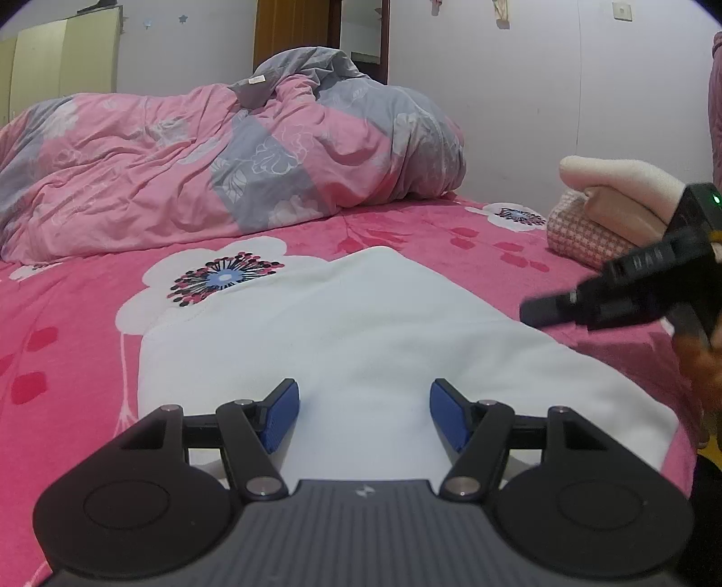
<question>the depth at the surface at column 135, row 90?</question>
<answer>1.506 meters.</answer>
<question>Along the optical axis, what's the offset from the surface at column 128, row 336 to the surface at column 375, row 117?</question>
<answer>0.332 meters.</answer>
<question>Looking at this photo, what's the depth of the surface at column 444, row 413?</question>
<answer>0.125 meters.</answer>
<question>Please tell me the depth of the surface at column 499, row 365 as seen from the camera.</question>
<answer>0.168 meters.</answer>
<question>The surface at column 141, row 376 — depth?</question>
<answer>0.167 meters.</answer>
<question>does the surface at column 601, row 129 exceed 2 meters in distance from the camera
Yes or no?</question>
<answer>No.</answer>
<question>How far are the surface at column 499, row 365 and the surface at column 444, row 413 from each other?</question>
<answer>0.060 meters.</answer>
